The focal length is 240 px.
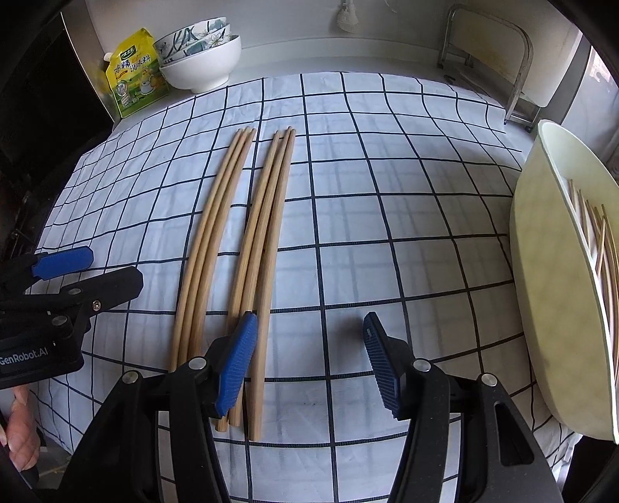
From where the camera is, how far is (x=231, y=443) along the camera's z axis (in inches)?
3.94

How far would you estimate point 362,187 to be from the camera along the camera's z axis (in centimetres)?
16.5

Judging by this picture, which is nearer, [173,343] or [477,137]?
[173,343]

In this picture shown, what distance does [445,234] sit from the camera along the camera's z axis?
5.73 inches

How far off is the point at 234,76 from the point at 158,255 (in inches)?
13.49

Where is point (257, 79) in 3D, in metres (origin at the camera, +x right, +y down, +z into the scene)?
(-0.066, -0.225, 0.221)

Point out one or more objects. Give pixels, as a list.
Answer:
- metal rack [529, 57]

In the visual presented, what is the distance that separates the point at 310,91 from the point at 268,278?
0.223 metres

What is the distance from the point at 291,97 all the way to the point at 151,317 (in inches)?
10.17

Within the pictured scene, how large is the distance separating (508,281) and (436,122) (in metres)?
0.186

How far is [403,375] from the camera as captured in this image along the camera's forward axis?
0.233 ft

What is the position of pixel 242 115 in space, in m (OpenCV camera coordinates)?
(-0.076, -0.164, 0.219)

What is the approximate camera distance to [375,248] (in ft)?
0.475

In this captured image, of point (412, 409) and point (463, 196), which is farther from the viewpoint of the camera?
point (463, 196)

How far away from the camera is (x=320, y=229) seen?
15.2 cm

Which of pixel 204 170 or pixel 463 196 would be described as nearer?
pixel 463 196

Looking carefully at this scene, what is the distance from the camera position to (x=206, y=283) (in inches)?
5.41

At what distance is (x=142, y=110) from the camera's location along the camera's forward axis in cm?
30.3
